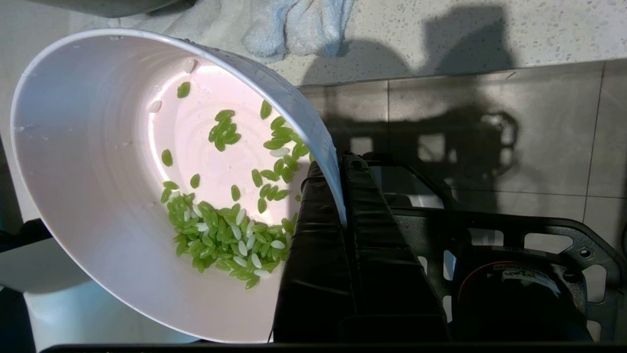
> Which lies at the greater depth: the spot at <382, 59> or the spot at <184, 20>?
The spot at <184, 20>
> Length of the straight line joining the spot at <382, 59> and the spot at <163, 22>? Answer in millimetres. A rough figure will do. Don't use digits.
Two hundred eighty-eight millimetres
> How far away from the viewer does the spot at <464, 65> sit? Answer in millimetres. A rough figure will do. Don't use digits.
Two hundred eighty-seven millimetres
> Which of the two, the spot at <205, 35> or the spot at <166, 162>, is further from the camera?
The spot at <205, 35>
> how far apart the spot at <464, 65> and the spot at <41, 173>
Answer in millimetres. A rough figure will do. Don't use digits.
Three hundred fifteen millimetres
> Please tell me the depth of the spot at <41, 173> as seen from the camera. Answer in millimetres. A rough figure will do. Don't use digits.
One hundred forty-five millimetres
